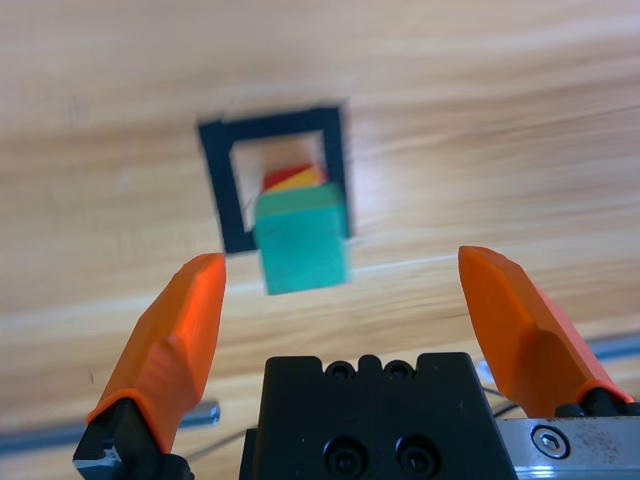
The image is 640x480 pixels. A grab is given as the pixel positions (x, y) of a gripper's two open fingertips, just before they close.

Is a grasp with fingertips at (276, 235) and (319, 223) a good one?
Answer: No

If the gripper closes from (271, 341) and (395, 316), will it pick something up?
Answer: No

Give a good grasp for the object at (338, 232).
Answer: [[240, 238], [357, 220]]

